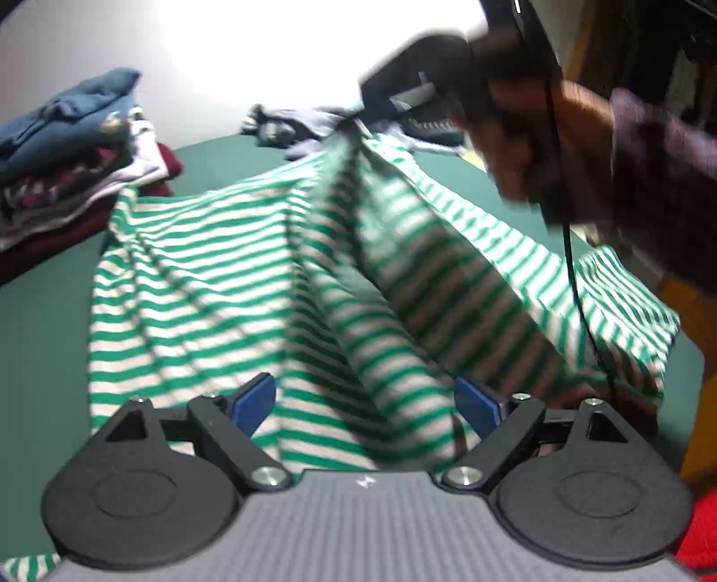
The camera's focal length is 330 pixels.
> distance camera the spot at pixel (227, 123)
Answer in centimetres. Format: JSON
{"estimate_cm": 50.9}
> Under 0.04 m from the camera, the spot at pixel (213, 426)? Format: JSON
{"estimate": false}
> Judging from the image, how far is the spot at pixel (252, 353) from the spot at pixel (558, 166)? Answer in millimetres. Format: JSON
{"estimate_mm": 235}
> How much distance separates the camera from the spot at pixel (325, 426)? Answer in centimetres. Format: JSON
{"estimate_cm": 19.6}
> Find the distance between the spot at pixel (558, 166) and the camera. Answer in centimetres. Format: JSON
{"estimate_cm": 16.2}
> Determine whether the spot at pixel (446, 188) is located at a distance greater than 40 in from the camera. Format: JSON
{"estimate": false}
